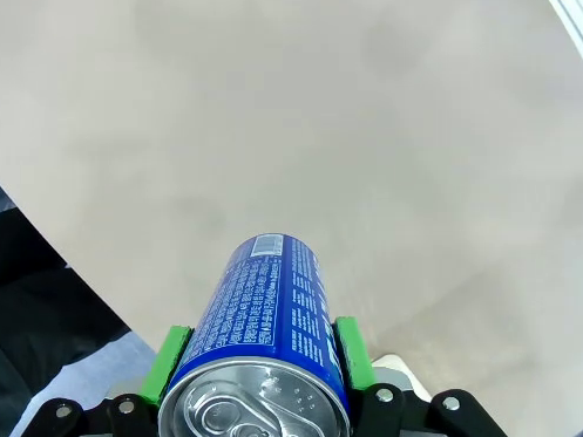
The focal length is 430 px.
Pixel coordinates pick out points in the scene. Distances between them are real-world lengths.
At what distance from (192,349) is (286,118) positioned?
1.019 feet

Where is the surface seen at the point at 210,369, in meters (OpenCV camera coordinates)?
(-0.019, 0.036, 0.095)

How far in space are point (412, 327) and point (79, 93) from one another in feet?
1.448

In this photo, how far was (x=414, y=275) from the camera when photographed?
17.29 inches

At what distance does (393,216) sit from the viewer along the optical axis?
0.417 meters

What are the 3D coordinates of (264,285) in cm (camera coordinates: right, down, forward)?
(-0.9, 2.2, 13.9)

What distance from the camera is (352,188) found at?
0.410m

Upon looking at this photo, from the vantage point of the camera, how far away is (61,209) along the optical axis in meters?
0.432

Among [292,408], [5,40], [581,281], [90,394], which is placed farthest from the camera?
[90,394]

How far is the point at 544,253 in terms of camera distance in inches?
16.69

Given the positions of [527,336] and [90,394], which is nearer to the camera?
[527,336]

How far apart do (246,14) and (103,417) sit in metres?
0.355

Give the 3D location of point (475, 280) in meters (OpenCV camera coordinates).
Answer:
(0.204, 0.067, 0.438)

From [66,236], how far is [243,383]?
426 millimetres

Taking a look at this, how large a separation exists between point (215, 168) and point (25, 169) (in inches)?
8.96

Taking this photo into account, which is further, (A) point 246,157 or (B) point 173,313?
(B) point 173,313

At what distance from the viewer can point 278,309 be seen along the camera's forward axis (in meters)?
0.121

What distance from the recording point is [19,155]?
0.411 m

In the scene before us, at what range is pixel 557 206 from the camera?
40.5 cm

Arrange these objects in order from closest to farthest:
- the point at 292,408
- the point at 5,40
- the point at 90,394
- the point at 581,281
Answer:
the point at 292,408, the point at 5,40, the point at 581,281, the point at 90,394

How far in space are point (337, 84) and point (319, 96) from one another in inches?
0.77

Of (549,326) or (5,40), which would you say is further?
(549,326)

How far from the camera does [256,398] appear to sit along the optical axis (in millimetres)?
97
